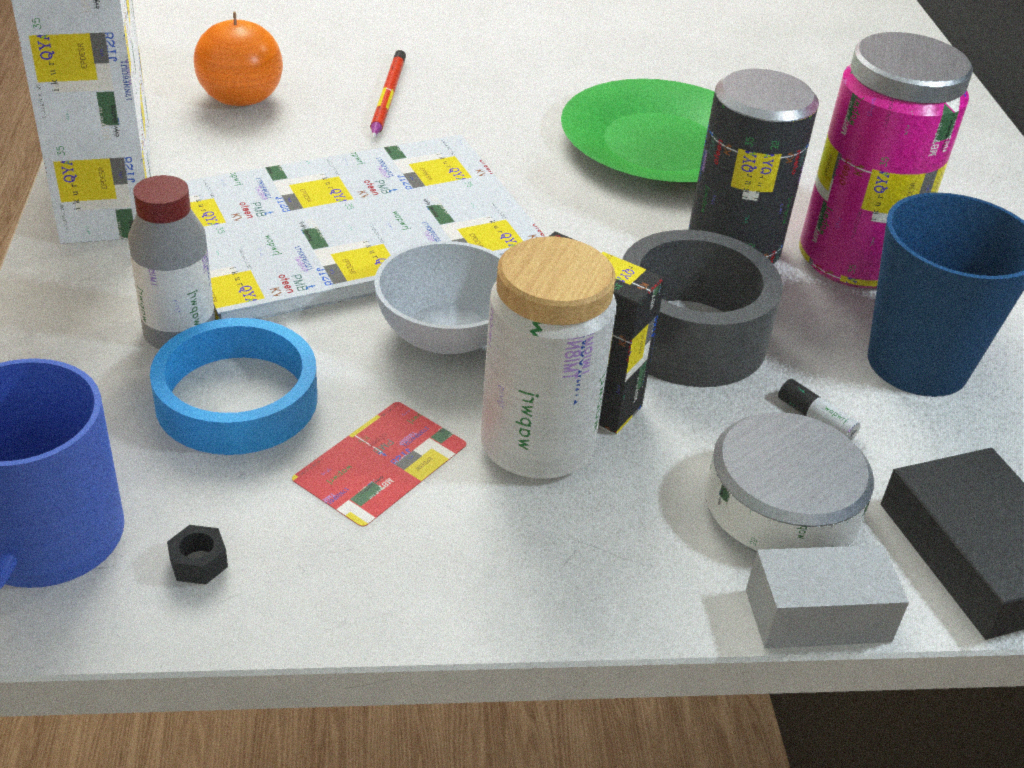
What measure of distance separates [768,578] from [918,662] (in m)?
0.09

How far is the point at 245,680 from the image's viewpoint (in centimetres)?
57.6

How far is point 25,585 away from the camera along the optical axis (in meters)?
0.60

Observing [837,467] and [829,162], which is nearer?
[837,467]

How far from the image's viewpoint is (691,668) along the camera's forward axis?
59.9cm

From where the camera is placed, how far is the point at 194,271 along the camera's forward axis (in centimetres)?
71.5

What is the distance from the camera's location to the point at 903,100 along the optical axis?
2.468 ft

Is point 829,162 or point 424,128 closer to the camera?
point 829,162

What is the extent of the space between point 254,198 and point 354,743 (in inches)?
37.18

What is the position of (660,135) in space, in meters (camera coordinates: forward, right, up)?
(0.977, 0.117, 0.195)

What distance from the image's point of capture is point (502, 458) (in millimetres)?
674

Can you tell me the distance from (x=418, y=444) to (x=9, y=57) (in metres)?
2.63

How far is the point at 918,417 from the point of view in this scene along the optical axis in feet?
2.44

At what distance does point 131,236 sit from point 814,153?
0.54 metres

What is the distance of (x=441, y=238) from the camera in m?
0.83

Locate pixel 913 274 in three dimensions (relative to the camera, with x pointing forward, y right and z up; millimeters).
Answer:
(706, 228, 62)

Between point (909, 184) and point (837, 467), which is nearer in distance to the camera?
point (837, 467)
